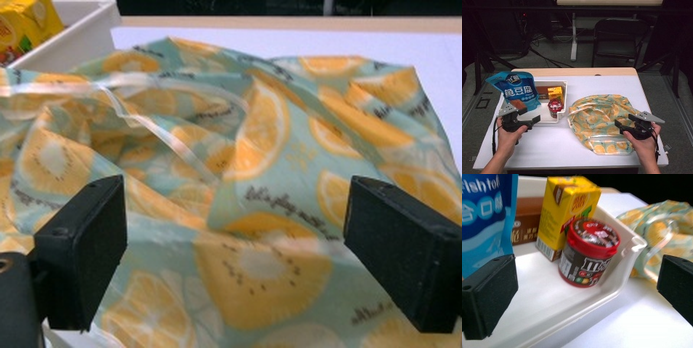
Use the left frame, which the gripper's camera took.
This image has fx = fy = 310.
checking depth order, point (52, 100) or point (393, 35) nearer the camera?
point (52, 100)
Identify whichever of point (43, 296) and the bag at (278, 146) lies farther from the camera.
bag at (278, 146)
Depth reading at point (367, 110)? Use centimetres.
15.0
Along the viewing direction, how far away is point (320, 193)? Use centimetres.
12.4
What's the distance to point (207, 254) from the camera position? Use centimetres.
11.1
